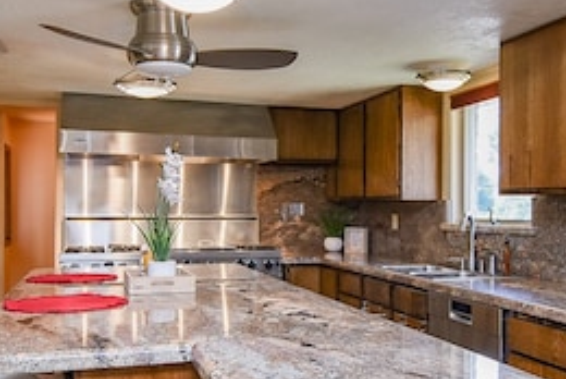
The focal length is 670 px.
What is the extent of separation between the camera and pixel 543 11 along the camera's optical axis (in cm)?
282

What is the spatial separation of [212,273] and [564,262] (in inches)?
70.8

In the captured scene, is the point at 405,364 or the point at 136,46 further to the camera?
the point at 136,46

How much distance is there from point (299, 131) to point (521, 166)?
8.36 feet

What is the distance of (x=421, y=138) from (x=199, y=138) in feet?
5.44

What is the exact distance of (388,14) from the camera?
9.63 ft

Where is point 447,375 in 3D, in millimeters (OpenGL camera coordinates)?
(326, -369, -1272)

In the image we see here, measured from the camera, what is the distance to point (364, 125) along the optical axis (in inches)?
200

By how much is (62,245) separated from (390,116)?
277 cm

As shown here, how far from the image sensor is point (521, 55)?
319 cm

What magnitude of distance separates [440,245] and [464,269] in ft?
1.56

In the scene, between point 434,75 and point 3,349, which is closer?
point 3,349

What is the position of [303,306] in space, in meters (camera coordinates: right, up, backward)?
(0.07, -0.40, -2.22)

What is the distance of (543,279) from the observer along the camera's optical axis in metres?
3.40

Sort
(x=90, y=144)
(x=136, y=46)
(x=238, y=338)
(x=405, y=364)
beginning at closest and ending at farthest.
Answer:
1. (x=405, y=364)
2. (x=238, y=338)
3. (x=136, y=46)
4. (x=90, y=144)

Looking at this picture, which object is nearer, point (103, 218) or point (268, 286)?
point (268, 286)

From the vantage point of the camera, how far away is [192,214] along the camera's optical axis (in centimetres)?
565

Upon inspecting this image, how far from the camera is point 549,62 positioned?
9.78 ft

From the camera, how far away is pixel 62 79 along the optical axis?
4502mm

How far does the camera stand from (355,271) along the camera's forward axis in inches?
174

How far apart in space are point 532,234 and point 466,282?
0.51 meters

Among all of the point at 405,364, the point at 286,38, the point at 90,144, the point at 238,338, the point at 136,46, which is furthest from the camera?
the point at 90,144

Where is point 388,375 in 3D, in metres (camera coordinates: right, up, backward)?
(0.21, -0.37, -1.28)
